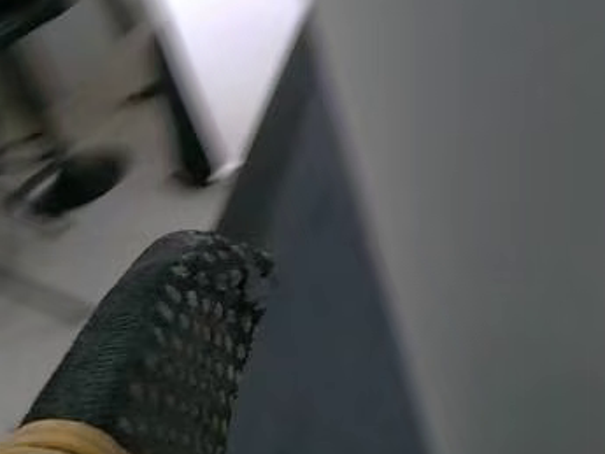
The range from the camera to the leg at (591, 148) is 2.1 inches.
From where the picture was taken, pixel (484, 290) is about 2.5 inches away.
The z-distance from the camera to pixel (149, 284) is 3.2 inches.
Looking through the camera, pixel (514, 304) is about 2.5 inches away.
